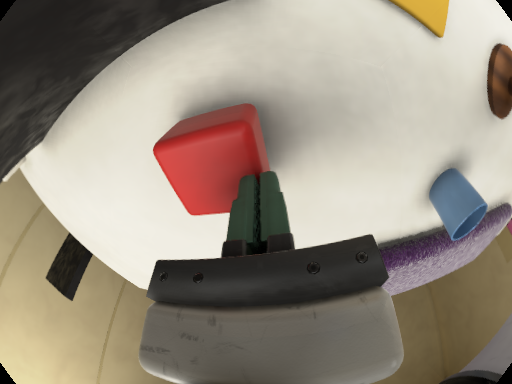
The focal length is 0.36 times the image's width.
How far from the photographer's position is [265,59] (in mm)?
114

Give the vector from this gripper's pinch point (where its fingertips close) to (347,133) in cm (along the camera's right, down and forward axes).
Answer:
(7.8, -5.5, 1.8)

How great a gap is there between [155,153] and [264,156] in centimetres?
8.2

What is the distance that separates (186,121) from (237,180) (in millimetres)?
66

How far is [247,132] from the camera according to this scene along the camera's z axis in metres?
0.103

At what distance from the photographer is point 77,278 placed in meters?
0.440

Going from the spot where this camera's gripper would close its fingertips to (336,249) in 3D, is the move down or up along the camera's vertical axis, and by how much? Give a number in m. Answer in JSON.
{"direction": "down", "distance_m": 0.019}

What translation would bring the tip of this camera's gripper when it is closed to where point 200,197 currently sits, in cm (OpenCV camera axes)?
(-4.8, 0.3, 0.7)

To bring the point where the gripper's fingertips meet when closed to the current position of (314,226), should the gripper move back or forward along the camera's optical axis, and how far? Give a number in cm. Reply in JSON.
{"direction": "forward", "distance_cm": 10.8}

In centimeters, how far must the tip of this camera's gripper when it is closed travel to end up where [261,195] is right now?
2.9

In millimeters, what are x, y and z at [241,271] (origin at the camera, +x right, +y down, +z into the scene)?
(-5, 29, 63)

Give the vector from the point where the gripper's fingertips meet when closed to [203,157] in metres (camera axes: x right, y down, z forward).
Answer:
(-0.039, -0.023, -0.017)

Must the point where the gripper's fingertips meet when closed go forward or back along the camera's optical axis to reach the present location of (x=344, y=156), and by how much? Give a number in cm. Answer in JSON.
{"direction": "forward", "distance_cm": 3.4}

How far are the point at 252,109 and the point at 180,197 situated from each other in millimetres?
88

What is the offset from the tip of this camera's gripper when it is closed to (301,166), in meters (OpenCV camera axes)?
(0.040, -0.027, 0.047)

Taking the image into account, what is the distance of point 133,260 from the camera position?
399 mm

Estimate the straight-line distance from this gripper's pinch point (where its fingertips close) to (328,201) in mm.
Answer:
111

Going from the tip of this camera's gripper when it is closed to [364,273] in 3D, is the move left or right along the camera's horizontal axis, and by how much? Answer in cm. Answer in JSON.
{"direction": "right", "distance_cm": 3.1}

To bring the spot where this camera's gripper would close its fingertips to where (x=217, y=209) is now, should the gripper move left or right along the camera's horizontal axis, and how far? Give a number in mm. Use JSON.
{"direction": "left", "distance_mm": 36}

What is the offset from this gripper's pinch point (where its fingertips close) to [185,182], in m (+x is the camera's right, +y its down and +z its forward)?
(-0.057, -0.008, -0.003)
